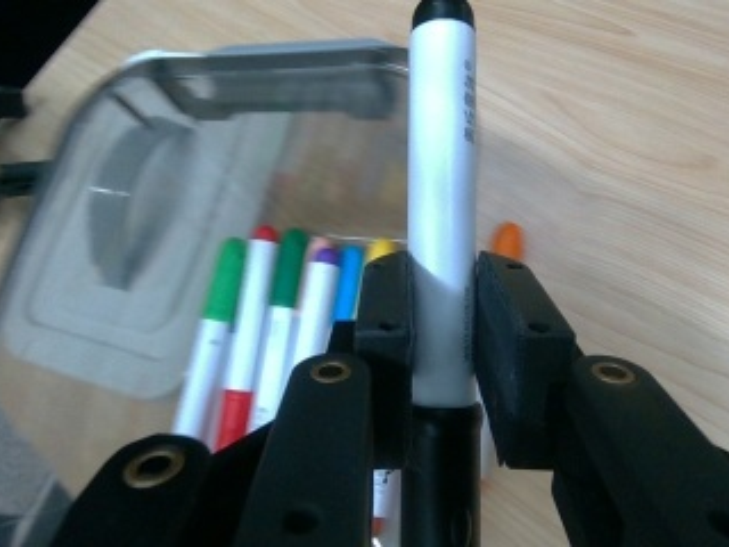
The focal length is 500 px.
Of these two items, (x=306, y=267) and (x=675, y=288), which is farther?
(x=306, y=267)

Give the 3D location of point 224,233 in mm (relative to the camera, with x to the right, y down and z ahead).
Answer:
(-87, -25, 316)

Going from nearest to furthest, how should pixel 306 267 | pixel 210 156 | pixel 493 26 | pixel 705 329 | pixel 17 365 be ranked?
1. pixel 17 365
2. pixel 705 329
3. pixel 306 267
4. pixel 493 26
5. pixel 210 156

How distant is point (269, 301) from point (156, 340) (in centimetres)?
8.5

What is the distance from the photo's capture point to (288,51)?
0.187 m

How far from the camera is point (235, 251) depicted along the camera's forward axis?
0.906 ft

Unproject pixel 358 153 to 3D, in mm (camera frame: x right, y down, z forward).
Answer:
(-3, -75, 311)

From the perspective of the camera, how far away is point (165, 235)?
329 millimetres

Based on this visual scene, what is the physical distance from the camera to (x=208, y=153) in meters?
0.343

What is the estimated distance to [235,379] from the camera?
0.264 m

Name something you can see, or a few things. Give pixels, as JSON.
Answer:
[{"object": "black cap", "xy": [443, 12]}]

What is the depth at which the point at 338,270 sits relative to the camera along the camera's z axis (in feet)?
0.859

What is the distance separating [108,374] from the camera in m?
0.311

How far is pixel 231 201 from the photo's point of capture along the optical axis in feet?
1.064

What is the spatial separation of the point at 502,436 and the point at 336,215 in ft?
0.767

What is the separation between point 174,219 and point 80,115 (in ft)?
0.423

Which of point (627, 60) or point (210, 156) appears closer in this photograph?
point (627, 60)

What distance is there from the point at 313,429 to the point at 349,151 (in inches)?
10.60
